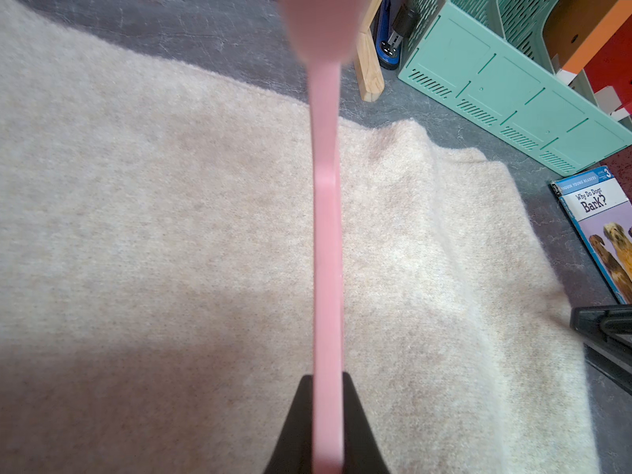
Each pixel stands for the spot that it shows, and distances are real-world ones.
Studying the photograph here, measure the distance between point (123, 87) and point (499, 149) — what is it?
0.440 m

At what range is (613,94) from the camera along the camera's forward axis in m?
0.334

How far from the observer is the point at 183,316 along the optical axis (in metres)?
0.141

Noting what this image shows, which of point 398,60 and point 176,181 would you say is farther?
point 398,60

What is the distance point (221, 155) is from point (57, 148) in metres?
0.084

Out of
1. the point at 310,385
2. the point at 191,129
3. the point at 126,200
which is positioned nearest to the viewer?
the point at 310,385

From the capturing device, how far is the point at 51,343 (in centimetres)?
12.0

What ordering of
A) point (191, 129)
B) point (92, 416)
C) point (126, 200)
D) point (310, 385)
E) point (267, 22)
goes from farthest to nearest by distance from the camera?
point (267, 22)
point (191, 129)
point (126, 200)
point (92, 416)
point (310, 385)

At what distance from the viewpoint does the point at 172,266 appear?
147mm

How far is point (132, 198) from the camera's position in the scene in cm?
15.3

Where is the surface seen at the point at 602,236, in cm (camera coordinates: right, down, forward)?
(42.4, 0.0, 37.5)

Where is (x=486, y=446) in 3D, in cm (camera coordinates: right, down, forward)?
(9.7, 11.1, 14.8)

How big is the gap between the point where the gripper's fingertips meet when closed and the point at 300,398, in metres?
0.019

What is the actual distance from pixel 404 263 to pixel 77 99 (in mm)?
230

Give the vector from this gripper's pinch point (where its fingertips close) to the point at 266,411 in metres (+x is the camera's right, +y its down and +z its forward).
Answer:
(-0.029, 0.034, 0.043)

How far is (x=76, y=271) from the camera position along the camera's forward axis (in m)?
0.132

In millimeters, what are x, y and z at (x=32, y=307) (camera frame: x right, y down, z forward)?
(-125, 29, 123)

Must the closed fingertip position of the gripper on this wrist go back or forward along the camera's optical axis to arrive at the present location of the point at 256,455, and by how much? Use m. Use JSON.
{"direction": "forward", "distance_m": 0.035}

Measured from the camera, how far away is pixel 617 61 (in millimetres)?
338

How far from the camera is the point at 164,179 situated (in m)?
0.163

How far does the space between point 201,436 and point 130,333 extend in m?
0.056

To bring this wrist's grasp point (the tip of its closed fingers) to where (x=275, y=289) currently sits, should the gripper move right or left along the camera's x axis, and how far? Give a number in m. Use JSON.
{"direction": "left", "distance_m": 0.028}

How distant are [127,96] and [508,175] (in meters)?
0.337

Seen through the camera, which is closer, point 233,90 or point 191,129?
point 191,129

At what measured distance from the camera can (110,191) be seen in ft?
0.494

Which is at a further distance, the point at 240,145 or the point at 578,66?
the point at 578,66

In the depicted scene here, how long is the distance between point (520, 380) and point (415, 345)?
9.4 centimetres
